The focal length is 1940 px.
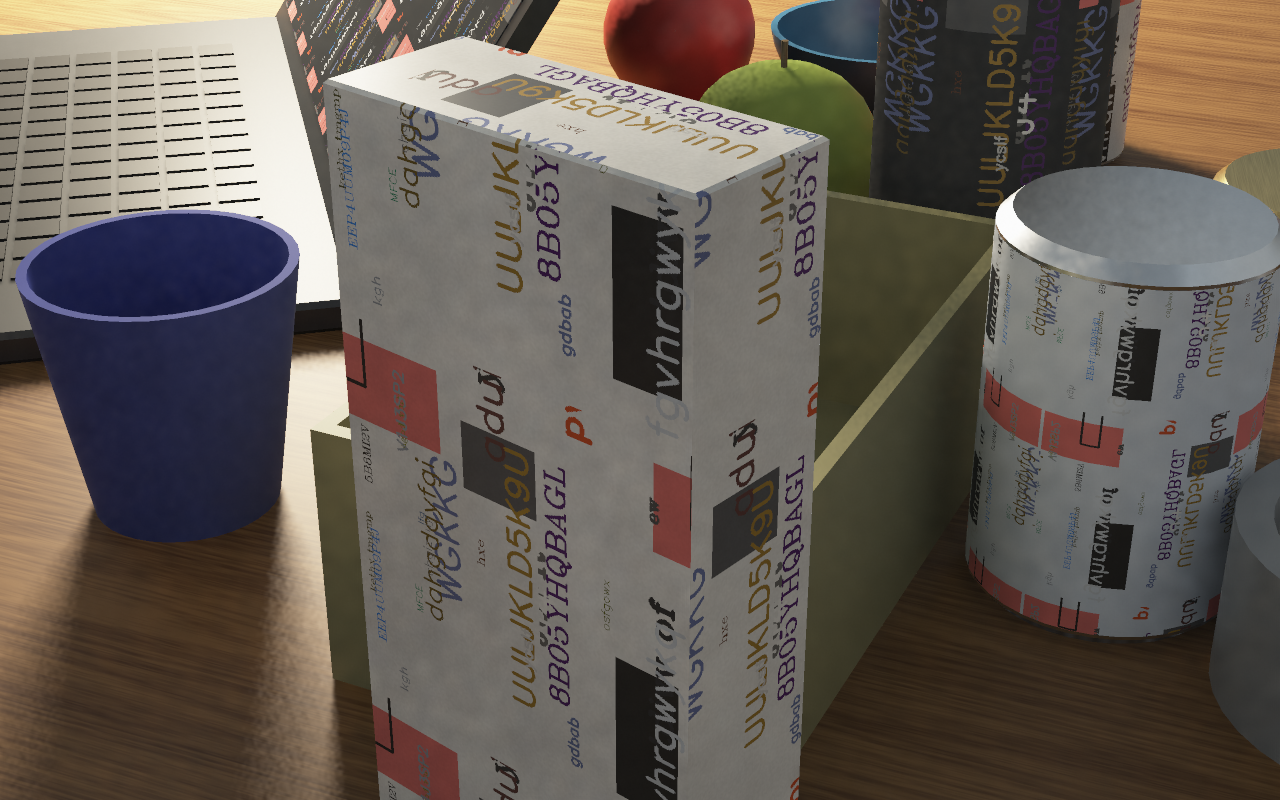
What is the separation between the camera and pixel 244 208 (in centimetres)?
75.3

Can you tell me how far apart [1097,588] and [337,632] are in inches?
7.74

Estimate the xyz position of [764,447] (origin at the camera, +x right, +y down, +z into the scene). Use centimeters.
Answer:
(2.3, 0.9, 36.2)

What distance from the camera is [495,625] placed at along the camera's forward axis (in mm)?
402

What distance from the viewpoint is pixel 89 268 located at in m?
0.575

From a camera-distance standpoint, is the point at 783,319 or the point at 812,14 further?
the point at 812,14

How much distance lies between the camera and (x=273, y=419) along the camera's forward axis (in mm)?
561

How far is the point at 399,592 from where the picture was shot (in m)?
0.421

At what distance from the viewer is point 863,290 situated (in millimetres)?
610

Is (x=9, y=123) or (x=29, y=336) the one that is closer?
(x=29, y=336)

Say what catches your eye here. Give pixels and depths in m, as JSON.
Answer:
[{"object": "cup", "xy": [171, 380], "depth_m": 0.528}]

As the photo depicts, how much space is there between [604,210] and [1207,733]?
237mm

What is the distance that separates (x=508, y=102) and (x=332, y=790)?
186 mm

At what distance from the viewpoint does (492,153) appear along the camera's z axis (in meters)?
0.350

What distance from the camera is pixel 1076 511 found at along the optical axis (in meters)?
0.497

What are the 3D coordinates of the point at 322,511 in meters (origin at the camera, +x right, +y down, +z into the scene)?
(-0.078, 0.028, 0.479)

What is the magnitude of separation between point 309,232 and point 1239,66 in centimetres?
48.1

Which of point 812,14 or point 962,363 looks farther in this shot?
point 812,14
